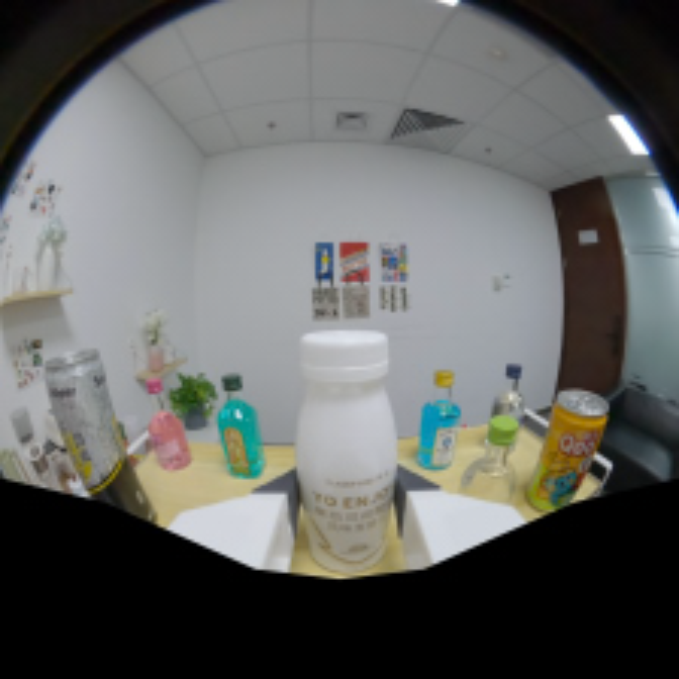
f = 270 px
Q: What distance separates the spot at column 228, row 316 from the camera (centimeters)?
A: 187.4 centimeters
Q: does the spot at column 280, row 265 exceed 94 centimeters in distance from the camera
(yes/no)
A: yes
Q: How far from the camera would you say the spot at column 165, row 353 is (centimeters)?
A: 126.0 centimeters
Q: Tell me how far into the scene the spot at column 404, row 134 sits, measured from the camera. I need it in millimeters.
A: 1548 millimeters
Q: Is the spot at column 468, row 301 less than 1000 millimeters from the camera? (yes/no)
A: no
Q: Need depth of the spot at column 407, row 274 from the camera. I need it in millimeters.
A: 1925 millimeters
